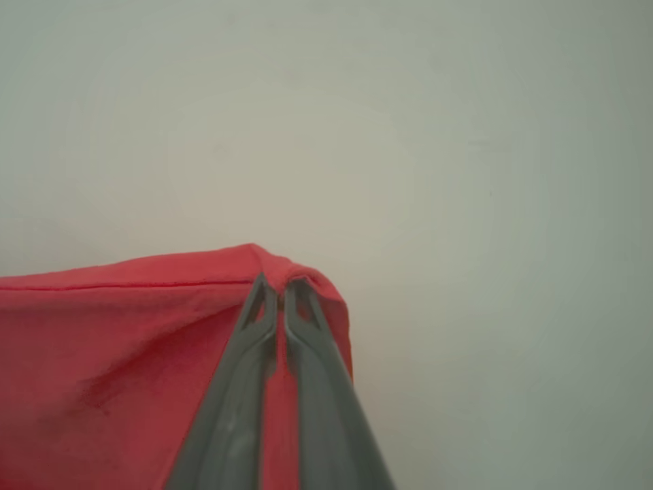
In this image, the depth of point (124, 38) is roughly 30.9 cm.
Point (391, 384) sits 31.2 cm from the camera.
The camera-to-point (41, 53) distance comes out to 33.0 cm.
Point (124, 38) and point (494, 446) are 51.2 cm apart.
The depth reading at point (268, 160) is 30.2 cm.
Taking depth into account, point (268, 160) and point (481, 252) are 19.6 cm apart.
